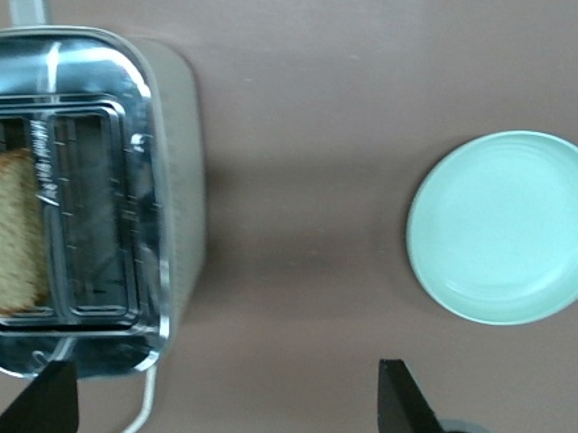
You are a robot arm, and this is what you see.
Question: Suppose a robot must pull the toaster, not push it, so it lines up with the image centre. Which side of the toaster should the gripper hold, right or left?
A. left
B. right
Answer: B

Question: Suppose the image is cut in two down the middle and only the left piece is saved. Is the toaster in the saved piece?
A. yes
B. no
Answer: A

